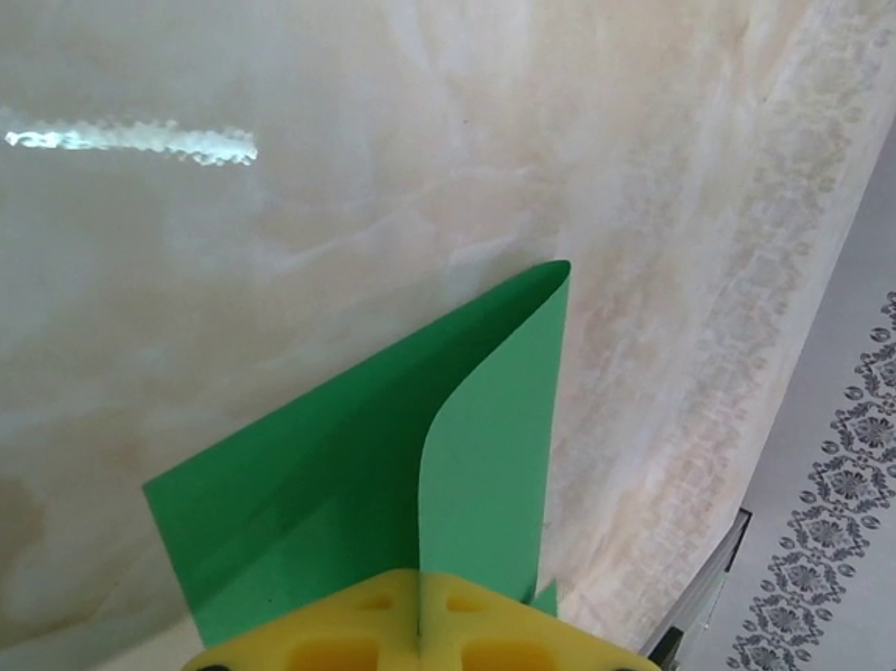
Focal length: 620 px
- lateral correction for the green sheet at column 405, row 463: Left: 0.1 inches
- the green sheet at column 405, row 463 offset from the gripper tips along pointing direction: 1.1 inches
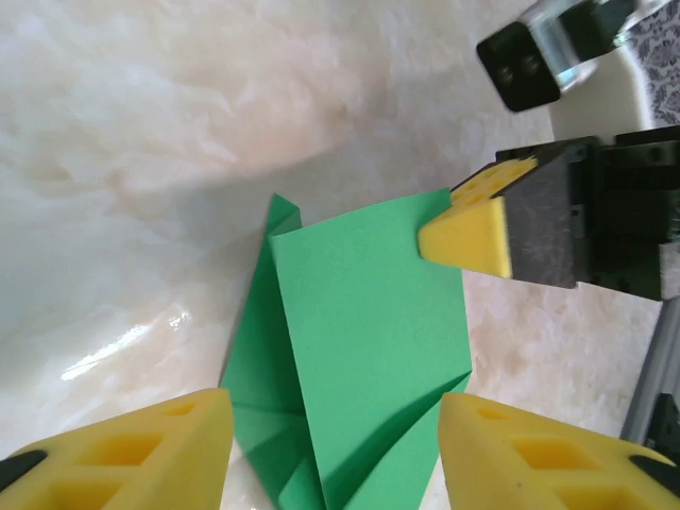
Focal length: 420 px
- the paper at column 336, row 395 offset from the gripper tips along pointing direction: 2.1 inches
